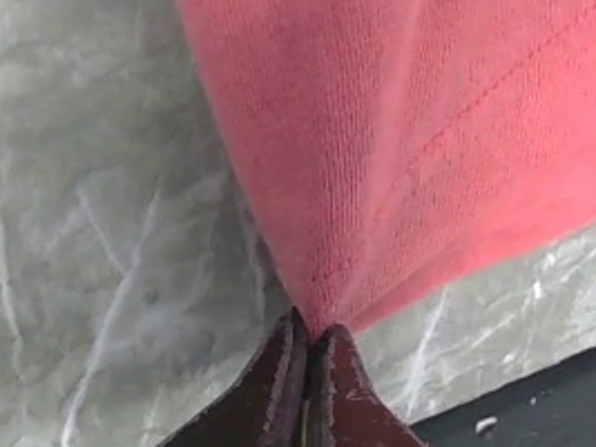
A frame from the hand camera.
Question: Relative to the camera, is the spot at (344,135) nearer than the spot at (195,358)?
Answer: yes

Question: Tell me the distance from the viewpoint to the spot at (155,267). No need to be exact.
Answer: roughly 15 cm

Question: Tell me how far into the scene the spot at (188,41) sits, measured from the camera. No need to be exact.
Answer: roughly 13 cm

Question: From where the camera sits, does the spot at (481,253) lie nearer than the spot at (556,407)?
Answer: yes

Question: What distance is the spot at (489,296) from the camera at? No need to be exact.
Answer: roughly 18 cm

